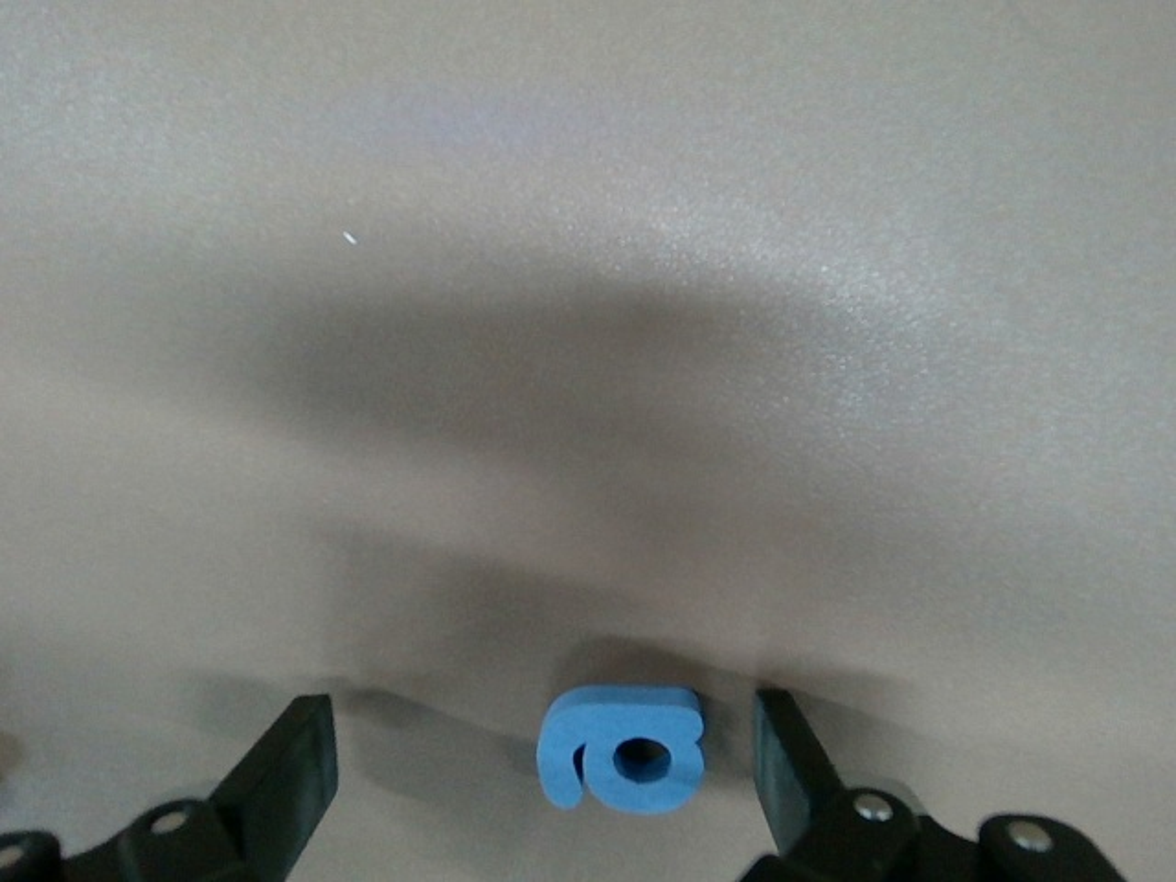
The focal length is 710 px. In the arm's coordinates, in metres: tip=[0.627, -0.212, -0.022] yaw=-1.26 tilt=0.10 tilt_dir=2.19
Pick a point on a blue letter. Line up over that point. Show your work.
Blue letter: pixel (621, 748)
Going straight down, the gripper lands at: (545, 702)
Error right in the picture ≈ 0.018 m
Error up in the picture ≈ -0.003 m
Picture right, in the arm's axes = (cos(yaw), sin(yaw)) = (cos(-1.26), sin(-1.26)) = (0.306, -0.952)
Picture up, in the arm's axes = (-sin(yaw), cos(yaw)) = (0.952, 0.306)
Move = error right × picture right + error up × picture up = 0.018 × (0.306, -0.952) + (-0.003) × (0.952, 0.306) = (0.003, -0.018) m
Target = tip + move = (0.627, -0.212) + (0.003, -0.018) = (0.630, -0.230) m
Distance to move = √(0.003² + (-0.018)²) = 0.018 m
Lined up to begin with (within 0.02 m)? 0.018 < 0.02, so yes
